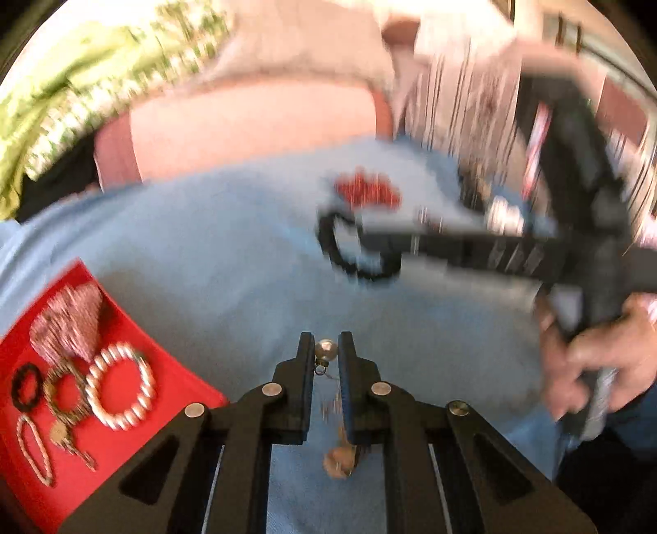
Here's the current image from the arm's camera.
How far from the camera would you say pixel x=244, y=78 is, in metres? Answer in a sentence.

Pixel x=244, y=78 lies at roughly 0.418 m from the camera.

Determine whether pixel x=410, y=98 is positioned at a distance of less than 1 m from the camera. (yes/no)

yes

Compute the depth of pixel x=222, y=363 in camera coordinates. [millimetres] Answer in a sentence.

Pixel x=222, y=363 appears at a camera distance of 172 mm.

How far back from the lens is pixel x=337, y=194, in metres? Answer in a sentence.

Pixel x=337, y=194 is at a depth of 0.379 m.

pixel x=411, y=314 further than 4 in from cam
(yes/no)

yes

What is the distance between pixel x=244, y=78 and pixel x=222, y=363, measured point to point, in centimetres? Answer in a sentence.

The 3D distance between pixel x=244, y=78 and pixel x=222, y=363 comes to 57.5 cm.

